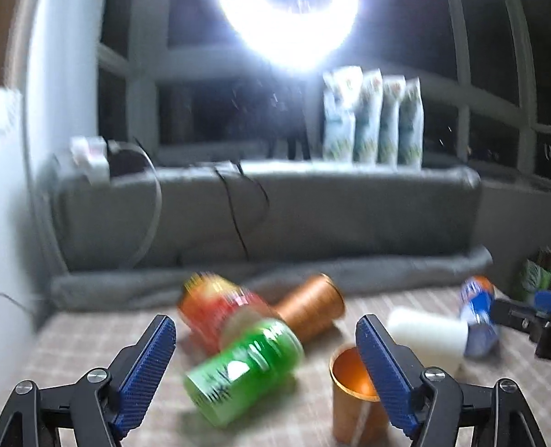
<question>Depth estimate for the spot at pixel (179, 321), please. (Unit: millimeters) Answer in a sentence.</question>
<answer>In camera coordinates, the spot at pixel (179, 321) has a depth of 367 mm.</answer>
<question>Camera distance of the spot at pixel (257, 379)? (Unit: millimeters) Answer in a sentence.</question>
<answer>The z-distance from the camera to the spot at pixel (257, 379) is 228 mm.</answer>
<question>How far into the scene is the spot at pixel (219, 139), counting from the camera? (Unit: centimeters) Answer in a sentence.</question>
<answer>The estimated depth of the spot at pixel (219, 139) from the camera is 115.3 cm.</answer>
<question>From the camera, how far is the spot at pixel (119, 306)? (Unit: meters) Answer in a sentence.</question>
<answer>The distance from the camera to the spot at pixel (119, 306) is 0.376 m.</answer>
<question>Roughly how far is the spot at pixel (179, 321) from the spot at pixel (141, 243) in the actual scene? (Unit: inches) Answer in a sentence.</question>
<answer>In the real scene, the spot at pixel (179, 321) and the spot at pixel (141, 243) are separated by 5.6 in, point to point.</answer>
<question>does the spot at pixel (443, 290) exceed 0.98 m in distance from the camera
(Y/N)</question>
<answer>N</answer>
